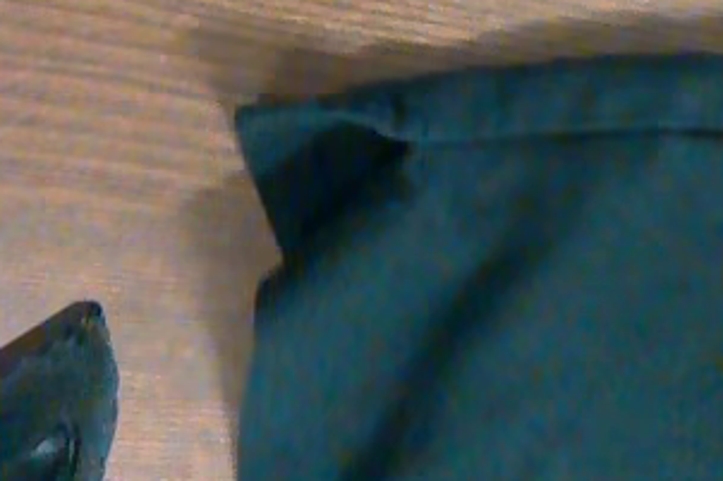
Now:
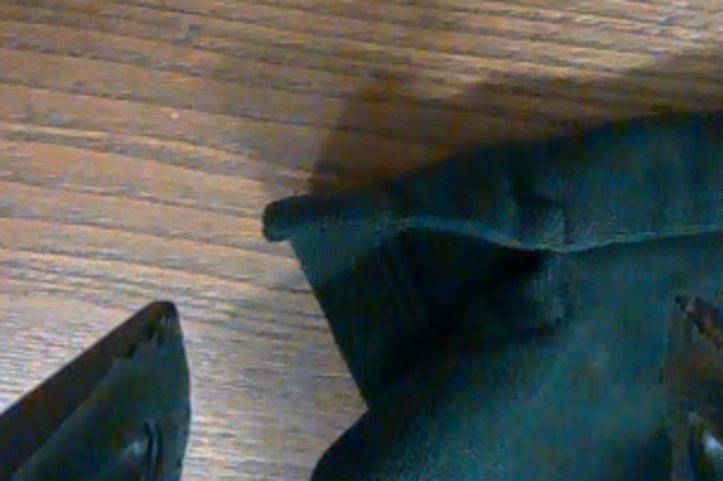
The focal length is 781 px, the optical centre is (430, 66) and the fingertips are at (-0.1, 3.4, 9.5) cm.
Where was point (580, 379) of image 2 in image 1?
[430, 231]
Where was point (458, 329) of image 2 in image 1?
[353, 195]
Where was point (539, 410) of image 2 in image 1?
[406, 251]
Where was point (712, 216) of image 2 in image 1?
[511, 125]
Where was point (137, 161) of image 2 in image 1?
[132, 89]
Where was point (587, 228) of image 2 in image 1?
[437, 129]
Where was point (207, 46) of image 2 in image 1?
[188, 12]
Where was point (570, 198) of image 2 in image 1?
[427, 110]
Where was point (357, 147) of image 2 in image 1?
[286, 82]
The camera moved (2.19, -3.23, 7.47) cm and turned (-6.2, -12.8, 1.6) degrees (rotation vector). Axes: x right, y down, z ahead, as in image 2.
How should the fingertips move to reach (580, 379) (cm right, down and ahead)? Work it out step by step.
Same point in image 1: (430, 231)
Lens distortion: small
Without the rotation = (430, 231) rotated by (6.2, 12.8, -1.6) degrees = (610, 145)
Disparity in y = 145 − 379 = -234 px
Pixels from centre = 145 − 66 = 79 px
Depth = (focal length × move down − pixels from centre × move ahead) ÷ disparity = (781 × (-3.23) − 79 × 7.47) ÷ (-234) = (-2522.63 − 590.13) ÷ (-234) = -3112.76 ÷ (-234) = 13.3 cm
Right of the camera = (x − centre x) × depth ÷ focal length = (580 − 430) × 13.3 ÷ 781 = 2.6 cm
Down from the camera = (y − centre y) × depth ÷ focal length = (379 − 66) × 13.3 ÷ 781 = 5.3 cm
From the fingertips = (right, down, depth) − fingertips = (2.6, 5.3, 13.3) − (-0.1, 3.4, 9.5) = (2.7, 1.9, 3.8) cm
If I closed now, would that point be between the fingertips? no
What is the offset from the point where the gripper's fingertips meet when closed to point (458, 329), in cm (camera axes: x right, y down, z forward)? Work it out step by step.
Same point in image 1: (353, 195)
Lens distortion: small
Without the rotation = (353, 195) rotated by (6.2, 12.8, -1.6) degrees = (531, 109)
Disparity in y = 109 − 329 = -220 px
Pixels from centre = 109 − 66 = 43 px
Depth = (focal length × move down − pixels from centre × move ahead) ÷ disparity = (781 × (-3.23) − 43 × 7.47) ÷ (-220) = (-2522.63 − 321.21) ÷ (-220) = -2843.84 ÷ (-220) = 12.9 cm
Right of the camera = (x − centre x) × depth ÷ focal length = (458 − 430) × 12.9 ÷ 781 = 0.5 cm
Down from the camera = (y − centre y) × depth ÷ focal length = (329 − 66) × 12.9 ÷ 781 = 4.3 cm
From the fingertips = (right, down, depth) − fingertips = (0.5, 4.3, 12.9) − (-0.1, 3.4, 9.5) = (0.6, 0.9, 3.4) cm
If I closed now, would that point be between the fingertips? no
